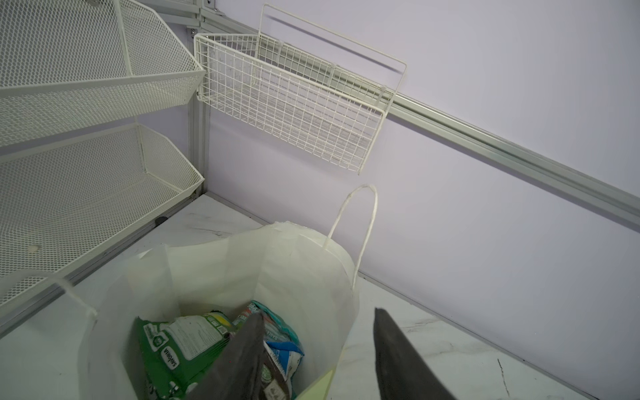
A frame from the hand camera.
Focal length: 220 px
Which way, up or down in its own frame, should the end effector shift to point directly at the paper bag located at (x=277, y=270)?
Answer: Down.
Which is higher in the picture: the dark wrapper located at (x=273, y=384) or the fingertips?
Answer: The fingertips.
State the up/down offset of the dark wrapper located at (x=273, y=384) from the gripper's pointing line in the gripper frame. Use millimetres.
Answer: 233 mm down.
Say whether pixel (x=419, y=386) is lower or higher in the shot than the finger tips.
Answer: Lower.
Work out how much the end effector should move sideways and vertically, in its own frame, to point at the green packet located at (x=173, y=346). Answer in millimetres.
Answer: 144 mm to the left / 148 mm down.
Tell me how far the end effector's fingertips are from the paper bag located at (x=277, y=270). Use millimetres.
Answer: 243 mm.
